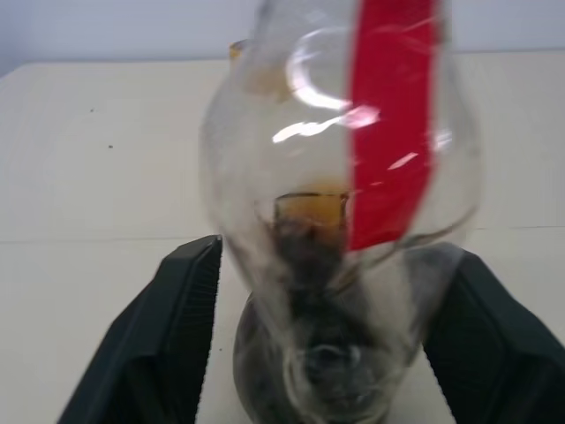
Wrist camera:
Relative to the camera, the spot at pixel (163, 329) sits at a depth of 6 centimeters.
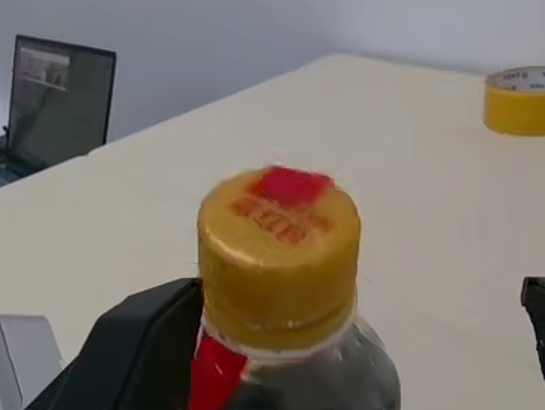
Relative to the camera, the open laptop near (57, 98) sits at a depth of 95 centimeters.
